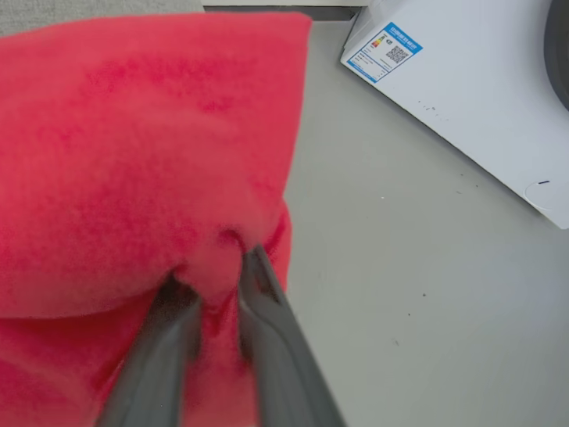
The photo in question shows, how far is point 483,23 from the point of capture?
536 mm

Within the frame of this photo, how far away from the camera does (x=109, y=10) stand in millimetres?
175

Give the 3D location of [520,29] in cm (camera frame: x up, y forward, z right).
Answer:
(23.2, 53.3, 29.4)

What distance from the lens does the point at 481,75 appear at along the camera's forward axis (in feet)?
1.913

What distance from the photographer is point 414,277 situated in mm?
606

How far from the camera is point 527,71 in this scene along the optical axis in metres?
0.569

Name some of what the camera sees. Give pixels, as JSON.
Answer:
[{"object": "blue label", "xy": [383, 52]}, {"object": "cushion", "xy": [112, 145]}]

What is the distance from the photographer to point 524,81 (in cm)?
58.0

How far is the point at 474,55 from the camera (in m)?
0.570

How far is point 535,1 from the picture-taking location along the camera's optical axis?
0.506 metres

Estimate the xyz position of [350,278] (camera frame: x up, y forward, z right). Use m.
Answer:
(-0.090, 0.559, 0.090)
